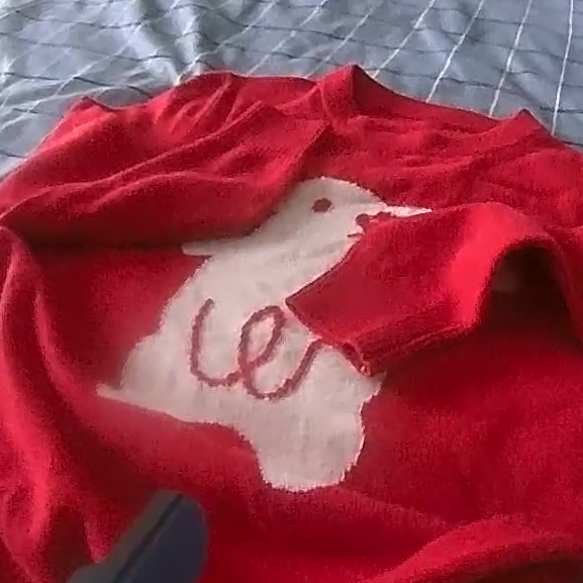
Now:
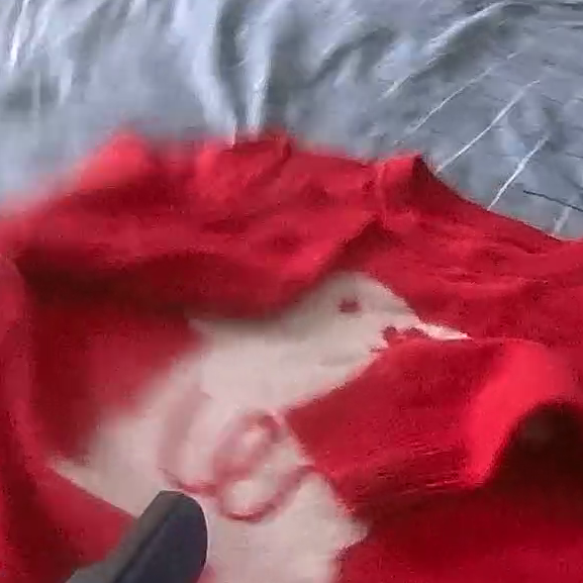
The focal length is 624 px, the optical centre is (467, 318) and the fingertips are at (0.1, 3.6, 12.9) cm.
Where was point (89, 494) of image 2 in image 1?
[132, 407]
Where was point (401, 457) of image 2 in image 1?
[397, 319]
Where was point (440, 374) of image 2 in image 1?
[415, 246]
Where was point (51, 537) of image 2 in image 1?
[104, 455]
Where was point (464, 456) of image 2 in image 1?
[451, 309]
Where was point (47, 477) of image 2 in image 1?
[89, 404]
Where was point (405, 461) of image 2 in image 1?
[401, 321]
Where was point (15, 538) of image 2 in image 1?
[70, 466]
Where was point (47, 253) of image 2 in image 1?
[32, 214]
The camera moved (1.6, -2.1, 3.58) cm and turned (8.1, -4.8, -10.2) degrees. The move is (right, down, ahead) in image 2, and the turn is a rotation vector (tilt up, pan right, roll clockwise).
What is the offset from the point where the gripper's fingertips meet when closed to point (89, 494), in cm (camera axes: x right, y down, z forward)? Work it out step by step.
Same point in image 1: (132, 407)
Lens distortion: too large to triangulate
Estimated depth ~ 19.1 cm
Right of the camera ~ -13.8 cm
Down from the camera ~ 6.4 cm
From the fingertips = (right, down, depth) - fingertips = (-13.8, 6.4, 19.1) - (0.1, 3.6, 12.9) = (-13.9, 2.8, 6.2) cm
Between the fingers? no
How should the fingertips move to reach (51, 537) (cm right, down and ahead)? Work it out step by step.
Same point in image 1: (104, 455)
Lens distortion: too large to triangulate
Estimated depth ~ 17.6 cm
Right of the camera ~ -14.9 cm
Down from the camera ~ 7.8 cm
From the fingertips = (right, down, depth) - fingertips = (-14.9, 7.8, 17.6) - (0.1, 3.6, 12.9) = (-15.0, 4.2, 4.7) cm
Between the fingers? no
